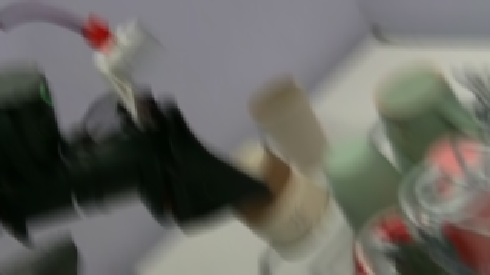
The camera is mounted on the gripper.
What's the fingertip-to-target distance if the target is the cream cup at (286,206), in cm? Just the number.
32.4

